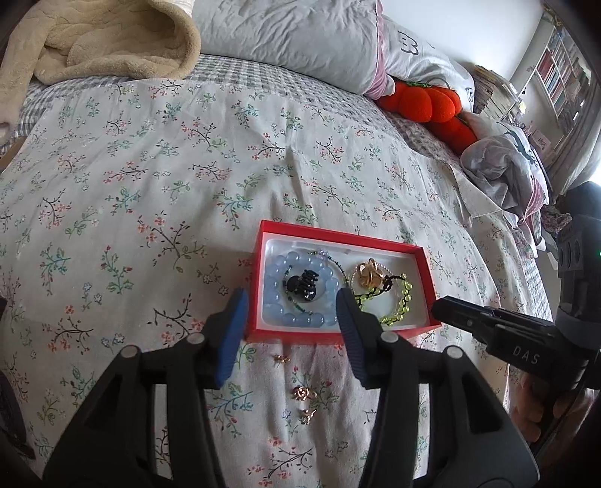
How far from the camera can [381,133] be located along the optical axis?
44.5 centimetres

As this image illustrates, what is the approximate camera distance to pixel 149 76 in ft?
0.89

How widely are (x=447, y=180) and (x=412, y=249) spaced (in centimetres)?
39.3

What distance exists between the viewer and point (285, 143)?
36.1cm

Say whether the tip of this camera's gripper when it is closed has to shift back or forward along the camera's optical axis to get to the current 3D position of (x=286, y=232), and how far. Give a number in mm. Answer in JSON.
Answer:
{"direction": "forward", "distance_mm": 71}

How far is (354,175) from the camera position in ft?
1.26

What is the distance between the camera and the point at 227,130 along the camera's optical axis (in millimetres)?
331

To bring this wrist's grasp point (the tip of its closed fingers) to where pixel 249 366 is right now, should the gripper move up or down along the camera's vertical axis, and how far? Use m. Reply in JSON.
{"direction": "down", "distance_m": 0.076}

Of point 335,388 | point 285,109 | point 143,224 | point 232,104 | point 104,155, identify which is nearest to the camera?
point 335,388

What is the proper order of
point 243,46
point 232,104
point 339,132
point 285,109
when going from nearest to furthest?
point 232,104, point 285,109, point 339,132, point 243,46

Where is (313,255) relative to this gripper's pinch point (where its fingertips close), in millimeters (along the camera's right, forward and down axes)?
(21, 76, -18)

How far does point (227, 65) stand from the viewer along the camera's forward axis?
43.7 cm

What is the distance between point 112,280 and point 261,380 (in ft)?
0.53

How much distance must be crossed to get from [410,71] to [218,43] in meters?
0.65

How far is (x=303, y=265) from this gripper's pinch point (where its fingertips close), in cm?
6.6

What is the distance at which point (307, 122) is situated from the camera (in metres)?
0.37

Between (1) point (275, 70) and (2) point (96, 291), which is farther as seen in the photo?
(1) point (275, 70)

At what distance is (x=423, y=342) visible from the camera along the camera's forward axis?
230mm

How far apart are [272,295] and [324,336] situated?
5.0 cm

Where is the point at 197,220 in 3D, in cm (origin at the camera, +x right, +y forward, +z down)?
(-9.6, 22.7, -1.7)

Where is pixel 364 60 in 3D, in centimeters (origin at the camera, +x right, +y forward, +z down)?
(20.9, 48.5, -49.4)

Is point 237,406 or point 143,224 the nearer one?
point 237,406

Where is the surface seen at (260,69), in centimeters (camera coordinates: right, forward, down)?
(-7.6, 47.7, -42.7)

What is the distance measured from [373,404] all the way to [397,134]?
57.7 centimetres

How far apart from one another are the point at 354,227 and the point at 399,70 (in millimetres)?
722

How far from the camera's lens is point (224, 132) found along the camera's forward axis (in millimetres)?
330
